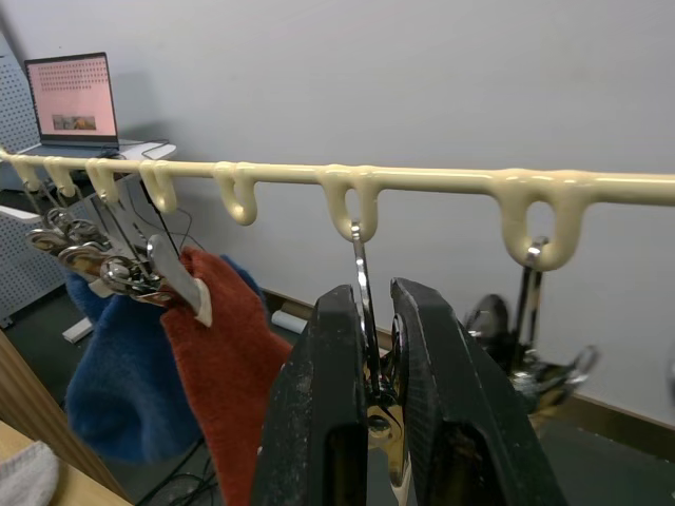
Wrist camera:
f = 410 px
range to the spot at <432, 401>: 0.063 meters
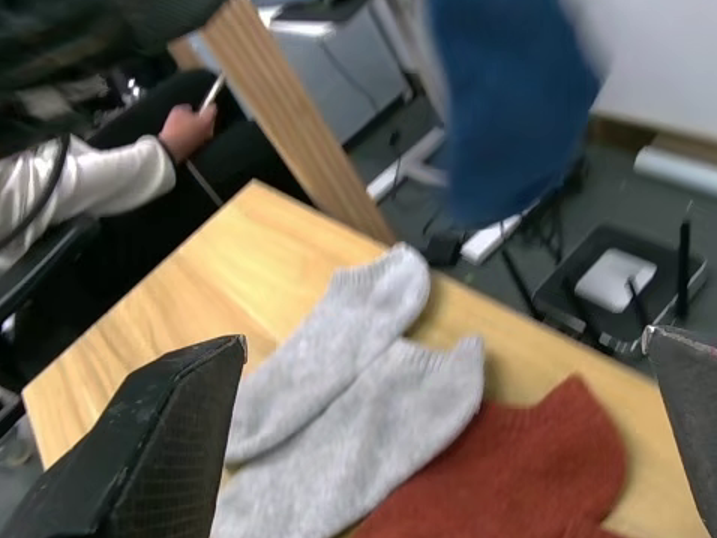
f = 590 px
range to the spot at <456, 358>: 0.349 meters
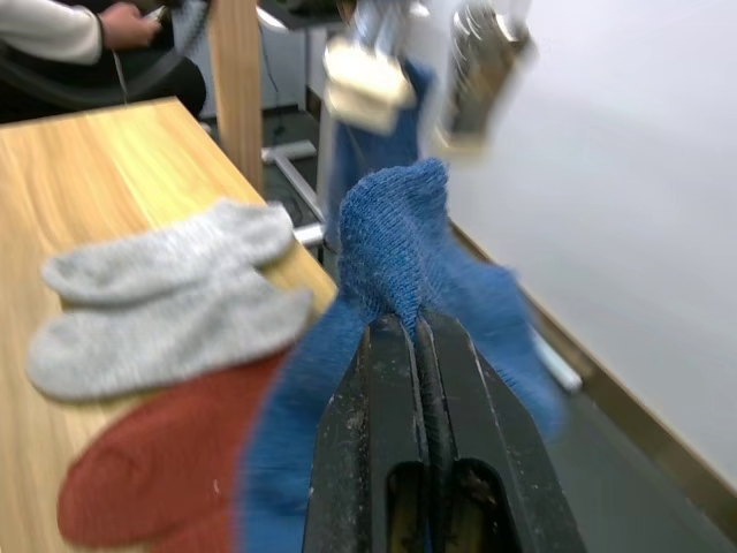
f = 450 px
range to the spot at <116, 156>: 0.495 meters
